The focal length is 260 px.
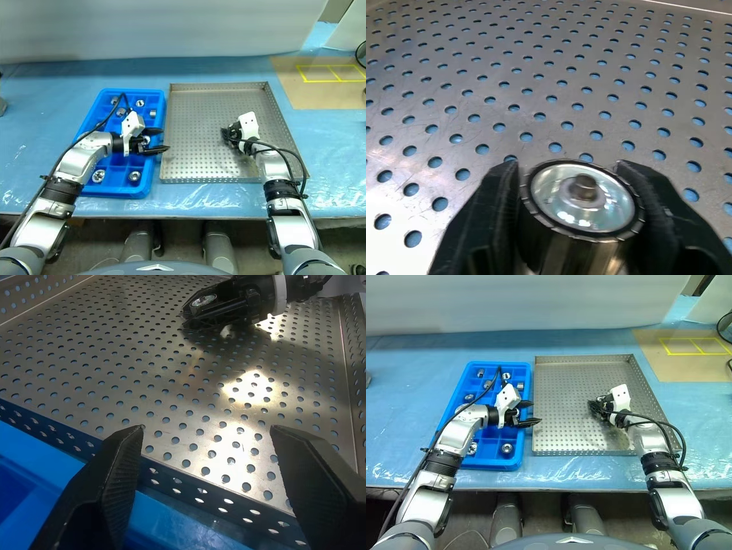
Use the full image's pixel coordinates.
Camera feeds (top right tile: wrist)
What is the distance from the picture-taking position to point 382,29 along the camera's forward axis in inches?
8.07

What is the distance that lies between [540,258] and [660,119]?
0.10m

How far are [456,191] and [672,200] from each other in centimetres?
8.4

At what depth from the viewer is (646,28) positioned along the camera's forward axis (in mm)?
217

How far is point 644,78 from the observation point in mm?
169

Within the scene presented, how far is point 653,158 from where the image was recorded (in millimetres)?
126

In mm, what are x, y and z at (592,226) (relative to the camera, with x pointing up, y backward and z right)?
(-24, -68, 11)

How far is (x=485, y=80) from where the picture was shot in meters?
0.16

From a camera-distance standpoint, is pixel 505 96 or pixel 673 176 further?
pixel 505 96

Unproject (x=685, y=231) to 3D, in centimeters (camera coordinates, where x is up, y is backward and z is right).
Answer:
(-2.3, -6.3, 3.3)

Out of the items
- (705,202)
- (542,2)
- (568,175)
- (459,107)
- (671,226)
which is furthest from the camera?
(542,2)

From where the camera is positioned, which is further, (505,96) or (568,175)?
(505,96)

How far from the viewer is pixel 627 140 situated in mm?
133

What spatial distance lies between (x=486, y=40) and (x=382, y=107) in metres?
0.09

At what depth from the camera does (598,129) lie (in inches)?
5.39

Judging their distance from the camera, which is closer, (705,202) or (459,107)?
(705,202)

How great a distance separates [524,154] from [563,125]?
1.15 inches

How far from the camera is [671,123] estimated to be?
0.14 m

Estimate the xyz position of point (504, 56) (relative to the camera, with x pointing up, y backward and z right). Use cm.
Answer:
(5.8, -18.3, -3.3)

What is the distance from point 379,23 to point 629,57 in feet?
0.69

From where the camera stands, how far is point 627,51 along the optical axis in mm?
191

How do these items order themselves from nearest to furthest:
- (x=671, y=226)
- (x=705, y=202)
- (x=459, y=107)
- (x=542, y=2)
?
(x=671, y=226)
(x=705, y=202)
(x=459, y=107)
(x=542, y=2)

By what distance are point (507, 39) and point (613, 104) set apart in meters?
0.10
